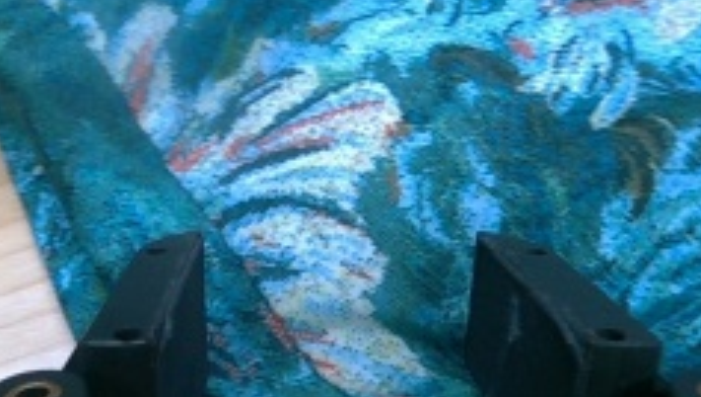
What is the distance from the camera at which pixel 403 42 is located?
0.134m

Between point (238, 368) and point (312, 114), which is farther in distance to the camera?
point (312, 114)

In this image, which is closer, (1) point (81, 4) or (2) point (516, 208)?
(2) point (516, 208)

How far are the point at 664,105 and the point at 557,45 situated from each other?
23 mm

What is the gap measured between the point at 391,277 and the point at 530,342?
2.7cm

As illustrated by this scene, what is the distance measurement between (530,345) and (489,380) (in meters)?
0.012

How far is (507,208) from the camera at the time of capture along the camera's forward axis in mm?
106

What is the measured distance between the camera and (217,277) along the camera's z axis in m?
0.096

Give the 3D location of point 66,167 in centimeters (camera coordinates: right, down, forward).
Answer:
(-4.8, -0.5, 10.3)

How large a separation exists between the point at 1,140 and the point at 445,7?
0.317 ft

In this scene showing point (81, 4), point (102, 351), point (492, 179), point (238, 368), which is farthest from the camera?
point (81, 4)

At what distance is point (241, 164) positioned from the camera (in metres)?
0.110

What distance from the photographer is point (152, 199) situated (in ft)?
0.329

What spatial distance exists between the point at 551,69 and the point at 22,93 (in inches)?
3.95

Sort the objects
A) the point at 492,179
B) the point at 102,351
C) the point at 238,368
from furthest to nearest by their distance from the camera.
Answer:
the point at 492,179 > the point at 238,368 > the point at 102,351

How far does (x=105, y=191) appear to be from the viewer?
100mm

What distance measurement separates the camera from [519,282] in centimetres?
8.2

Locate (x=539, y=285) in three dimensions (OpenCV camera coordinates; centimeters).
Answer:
(2.3, 1.1, 8.1)

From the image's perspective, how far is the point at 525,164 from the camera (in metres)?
0.112

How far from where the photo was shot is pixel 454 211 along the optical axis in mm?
106

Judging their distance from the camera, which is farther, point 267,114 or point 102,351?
point 267,114

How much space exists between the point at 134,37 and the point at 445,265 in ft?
0.255

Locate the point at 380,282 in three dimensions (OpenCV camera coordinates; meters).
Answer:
(0.004, 0.013, 0.099)
